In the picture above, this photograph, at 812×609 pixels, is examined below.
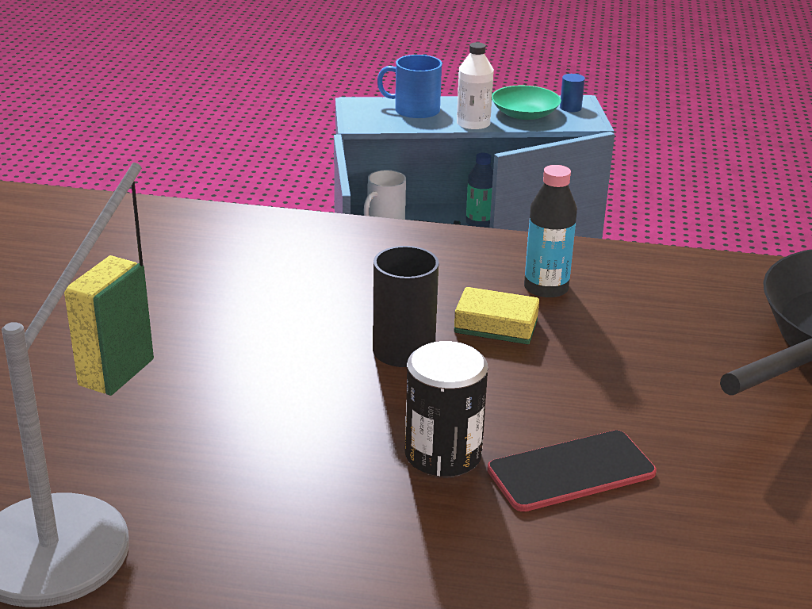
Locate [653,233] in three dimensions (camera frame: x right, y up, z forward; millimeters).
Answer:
(713, 204, 3577)

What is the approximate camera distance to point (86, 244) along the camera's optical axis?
1.010 m

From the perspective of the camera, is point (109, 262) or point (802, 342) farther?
point (802, 342)

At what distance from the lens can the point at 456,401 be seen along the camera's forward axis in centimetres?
111.9

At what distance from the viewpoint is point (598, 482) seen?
1155 millimetres

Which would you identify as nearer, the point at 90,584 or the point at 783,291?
the point at 90,584

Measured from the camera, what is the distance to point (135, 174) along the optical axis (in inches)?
41.26

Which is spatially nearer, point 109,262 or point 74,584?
point 74,584

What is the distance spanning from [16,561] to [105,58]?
152.72 inches

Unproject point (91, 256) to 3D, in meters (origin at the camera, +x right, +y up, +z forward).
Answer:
(-0.381, 0.058, 1.509)

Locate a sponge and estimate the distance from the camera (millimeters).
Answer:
(109, 324), 1073 millimeters

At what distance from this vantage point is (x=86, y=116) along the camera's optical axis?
419.4 cm

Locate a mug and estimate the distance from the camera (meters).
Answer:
(404,303), 1.281 meters

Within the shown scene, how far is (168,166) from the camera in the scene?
12.726 feet

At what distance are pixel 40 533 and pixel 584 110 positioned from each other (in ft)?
5.437

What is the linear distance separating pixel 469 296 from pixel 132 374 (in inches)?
16.58

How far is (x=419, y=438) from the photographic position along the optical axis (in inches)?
45.34

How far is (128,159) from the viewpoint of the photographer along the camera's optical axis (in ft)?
12.849

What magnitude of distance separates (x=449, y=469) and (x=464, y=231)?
492 millimetres
